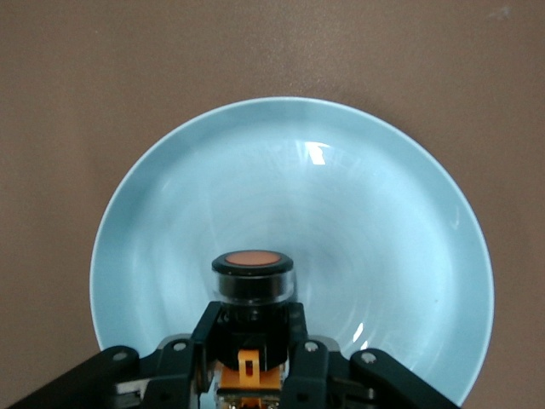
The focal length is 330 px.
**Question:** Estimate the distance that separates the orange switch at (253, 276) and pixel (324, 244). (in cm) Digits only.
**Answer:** 4.9

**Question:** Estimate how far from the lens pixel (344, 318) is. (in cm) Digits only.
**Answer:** 16.7

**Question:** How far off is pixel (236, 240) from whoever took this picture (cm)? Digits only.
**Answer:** 16.8

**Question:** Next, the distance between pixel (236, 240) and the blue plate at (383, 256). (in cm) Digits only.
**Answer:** 7.4

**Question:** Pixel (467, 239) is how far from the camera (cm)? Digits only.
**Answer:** 14.7

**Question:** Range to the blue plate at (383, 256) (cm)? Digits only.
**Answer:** 16.3

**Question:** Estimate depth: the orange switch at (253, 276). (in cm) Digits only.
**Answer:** 13.1

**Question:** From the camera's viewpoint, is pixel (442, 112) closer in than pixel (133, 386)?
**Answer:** no

